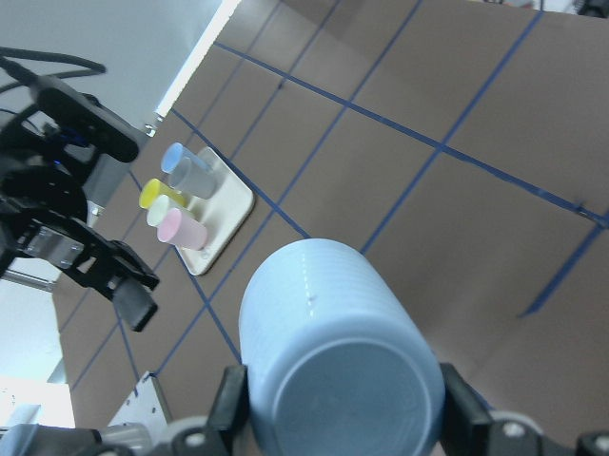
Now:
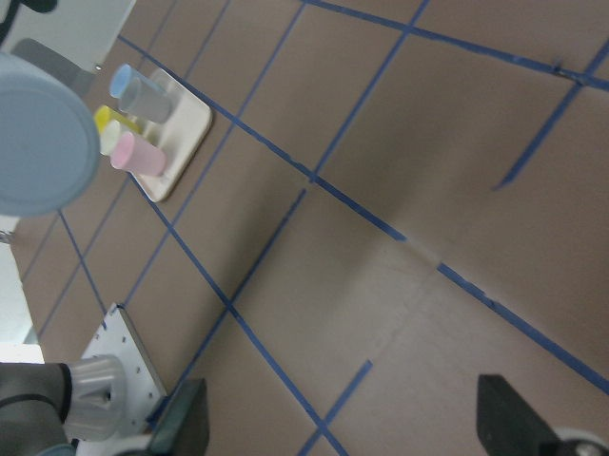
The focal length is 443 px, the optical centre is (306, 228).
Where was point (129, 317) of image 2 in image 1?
[161, 387]
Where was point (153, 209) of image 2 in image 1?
[192, 282]
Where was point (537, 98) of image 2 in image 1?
[561, 233]
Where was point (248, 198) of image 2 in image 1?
hidden
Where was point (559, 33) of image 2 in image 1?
[584, 174]
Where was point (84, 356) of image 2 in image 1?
[114, 422]
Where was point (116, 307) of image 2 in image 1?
[149, 375]
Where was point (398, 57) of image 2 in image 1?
[431, 172]
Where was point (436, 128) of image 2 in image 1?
[464, 247]
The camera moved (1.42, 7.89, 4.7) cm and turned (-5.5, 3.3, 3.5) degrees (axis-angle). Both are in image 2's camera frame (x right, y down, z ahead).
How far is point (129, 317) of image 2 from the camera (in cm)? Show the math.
Match in image 1: (161, 387)
Lens distortion: small
Corrected for the turn = (161, 387) rotated by (5.5, -3.3, -3.5) degrees = (146, 352)
Shift in y = 352 - 317 = 35 px
Pixels from centre = 352 - 228 = 124 px
Depth = (focal length * move down - pixels from centre * move ahead) / shift = (443 * 7.89 - 124 * 4.7) / 35 = (3495.27 - 582.8) / 35 = 2912.47 / 35 = 83.2 cm
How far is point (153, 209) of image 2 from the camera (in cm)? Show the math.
Match in image 1: (192, 282)
Lens distortion: small
Corrected for the turn = (192, 282) rotated by (5.5, -3.3, -3.5) degrees = (168, 247)
Shift in y = 247 - 209 = 38 px
Pixels from centre = 247 - 228 = 19 px
Depth = (focal length * move down - pixels from centre * move ahead) / shift = (443 * 7.89 - 19 * 4.7) / 38 = (3495.27 - 89.3) / 38 = 3405.97 / 38 = 89.6 cm
